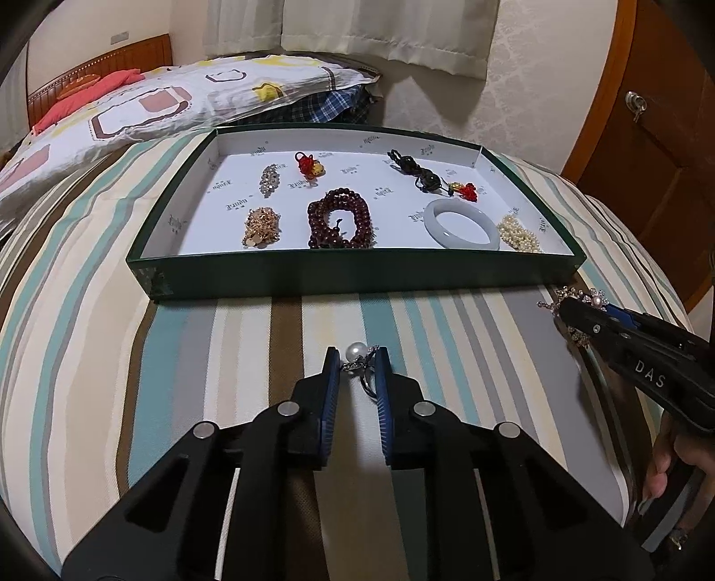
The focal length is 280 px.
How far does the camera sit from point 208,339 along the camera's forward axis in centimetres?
12.8

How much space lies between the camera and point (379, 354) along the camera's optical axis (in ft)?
0.38

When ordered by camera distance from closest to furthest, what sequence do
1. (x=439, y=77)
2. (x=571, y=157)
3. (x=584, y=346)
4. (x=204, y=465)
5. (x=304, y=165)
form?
1. (x=204, y=465)
2. (x=584, y=346)
3. (x=304, y=165)
4. (x=571, y=157)
5. (x=439, y=77)

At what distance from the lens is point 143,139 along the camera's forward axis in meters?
0.36

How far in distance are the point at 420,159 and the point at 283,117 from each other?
1.835 feet

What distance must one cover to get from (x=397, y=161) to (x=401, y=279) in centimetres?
17.3

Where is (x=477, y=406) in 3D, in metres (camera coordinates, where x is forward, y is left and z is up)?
(0.125, -0.062, -0.061)

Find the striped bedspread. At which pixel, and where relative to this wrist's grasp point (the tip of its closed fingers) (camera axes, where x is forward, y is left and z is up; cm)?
[179,340], offset (-0.7, 9.5, 0.7)

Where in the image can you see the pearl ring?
(361, 358)

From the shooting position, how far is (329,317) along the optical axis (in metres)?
0.15

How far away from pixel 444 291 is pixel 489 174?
222mm

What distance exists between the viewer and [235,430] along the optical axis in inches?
2.70

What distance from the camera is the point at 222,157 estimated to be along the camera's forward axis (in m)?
0.26

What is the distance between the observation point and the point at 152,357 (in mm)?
113

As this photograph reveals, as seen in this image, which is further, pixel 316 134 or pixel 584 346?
pixel 316 134

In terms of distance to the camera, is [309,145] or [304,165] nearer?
[304,165]

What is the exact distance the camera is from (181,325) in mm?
130

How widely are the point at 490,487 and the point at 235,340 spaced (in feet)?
0.42

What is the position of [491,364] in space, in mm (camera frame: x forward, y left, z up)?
(142, -77, -44)
